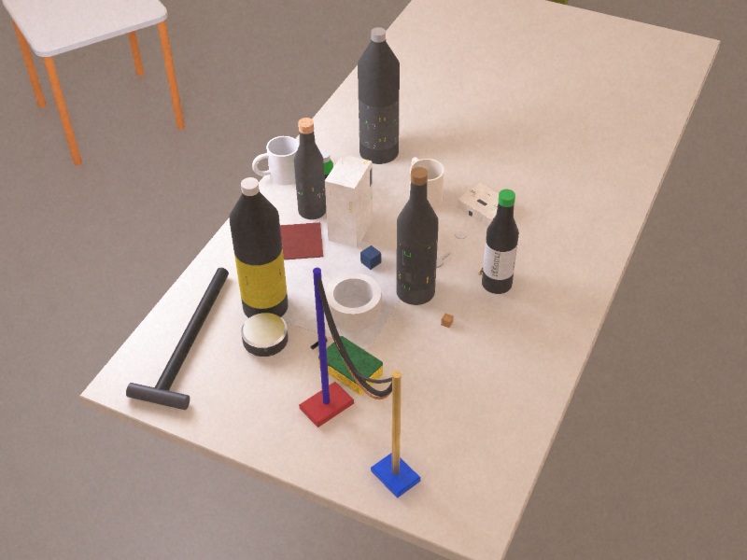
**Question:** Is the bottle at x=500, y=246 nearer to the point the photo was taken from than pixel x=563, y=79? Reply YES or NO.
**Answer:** YES

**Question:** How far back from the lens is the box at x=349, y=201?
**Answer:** I'd say 1.96 m.

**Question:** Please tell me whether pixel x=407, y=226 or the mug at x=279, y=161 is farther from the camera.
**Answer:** The mug at x=279, y=161, I'd say.

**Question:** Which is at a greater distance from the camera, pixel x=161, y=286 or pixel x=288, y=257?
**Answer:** Pixel x=161, y=286 sits farther back.

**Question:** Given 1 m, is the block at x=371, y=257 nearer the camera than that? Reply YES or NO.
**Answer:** NO

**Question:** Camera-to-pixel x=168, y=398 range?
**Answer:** 1.76 m or so.

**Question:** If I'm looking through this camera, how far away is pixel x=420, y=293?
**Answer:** Close to 1.91 m.

